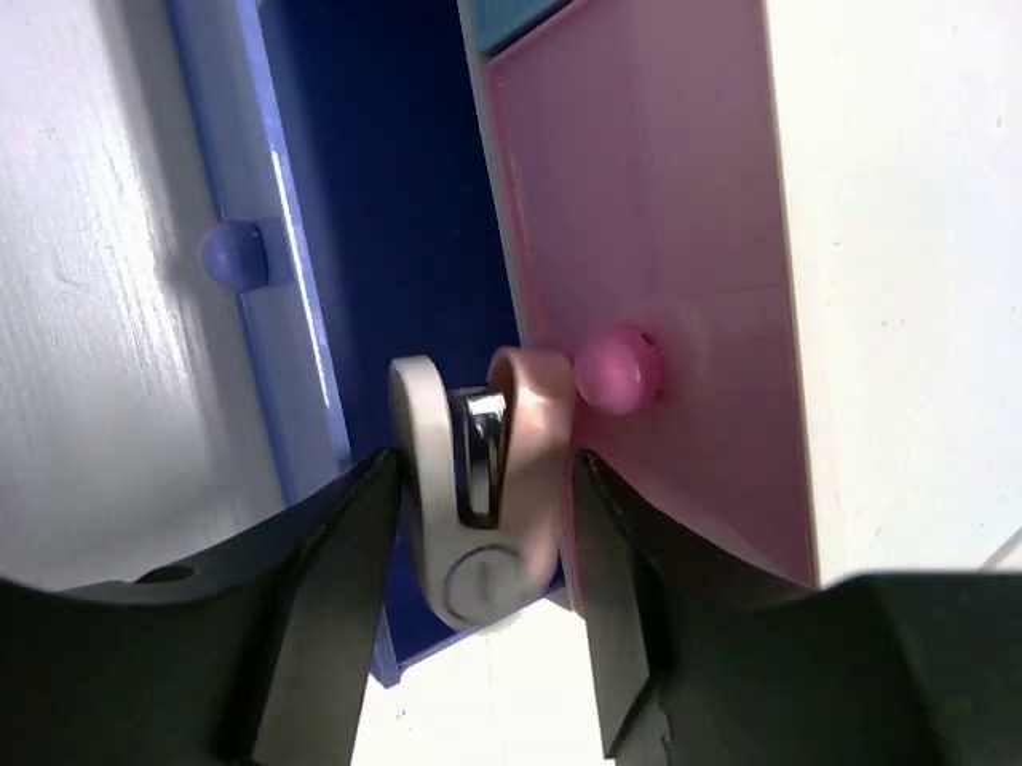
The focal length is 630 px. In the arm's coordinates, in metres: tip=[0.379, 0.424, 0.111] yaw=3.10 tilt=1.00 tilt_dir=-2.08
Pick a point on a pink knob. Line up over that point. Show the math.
Pink knob: pixel (618, 367)
Spot straight below the gripper: (485, 462)
Error right in the image ≈ 0.011 m
Error up in the image ≈ 0.022 m
Image right, in the arm's axes = (cos(yaw), sin(yaw)) = (cos(3.10), sin(3.10)) = (-0.999, 0.042)
Image up, in the arm's axes = (-sin(yaw), cos(yaw)) = (-0.042, -0.999)
Move = error right × image right + error up × image up = 0.011 × (-0.999, 0.042) + 0.022 × (-0.042, -0.999) = (-0.012, -0.022) m
New position = tip + move = (0.379, 0.424) + (-0.012, -0.022) = (0.367, 0.402) m
Length of the move = √((-0.012)² + (-0.022)²) = 0.025 m
Already lined up (within 0.02 m)? 0.025 ≥ 0.02, so no
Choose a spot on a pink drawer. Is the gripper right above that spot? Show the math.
Pink drawer: pixel (633, 110)
Spot straight below the gripper: (485, 462)
Error right in the image ≈ 0.005 m
Error up in the image ≈ 0.070 m
Image right, in the arm's axes = (cos(yaw), sin(yaw)) = (cos(3.10), sin(3.10)) = (-0.999, 0.042)
Image up, in the arm's axes = (-sin(yaw), cos(yaw)) = (-0.042, -0.999)
Move = error right × image right + error up × image up = 0.005 × (-0.999, 0.042) + 0.070 × (-0.042, -0.999) = (-0.008, -0.070) m
New position = tip + move = (0.379, 0.424) + (-0.008, -0.070) = (0.371, 0.354) m
Length of the move = √((-0.008)² + (-0.070)²) = 0.070 m
Lined up (within 0.02 m)? 0.070 ≥ 0.02, so no
